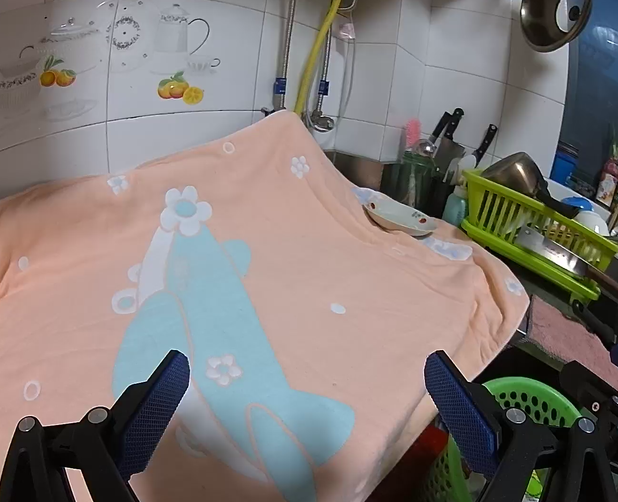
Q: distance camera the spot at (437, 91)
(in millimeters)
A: 798 mm
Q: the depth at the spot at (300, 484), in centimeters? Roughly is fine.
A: 17 cm
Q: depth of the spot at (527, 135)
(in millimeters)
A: 656 mm
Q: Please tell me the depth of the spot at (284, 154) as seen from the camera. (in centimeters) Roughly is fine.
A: 60 cm
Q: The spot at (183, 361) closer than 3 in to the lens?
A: Nope
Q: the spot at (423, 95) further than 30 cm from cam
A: Yep
